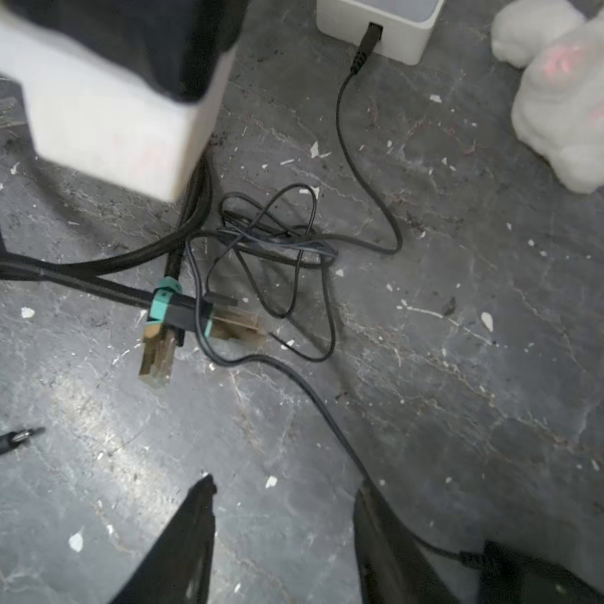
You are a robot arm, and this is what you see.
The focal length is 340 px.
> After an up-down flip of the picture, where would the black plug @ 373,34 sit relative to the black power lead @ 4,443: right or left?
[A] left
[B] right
[B] right
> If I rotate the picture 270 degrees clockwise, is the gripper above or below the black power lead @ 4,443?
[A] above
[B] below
[A] above
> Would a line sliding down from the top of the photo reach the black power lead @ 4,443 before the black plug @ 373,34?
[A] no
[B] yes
[A] no
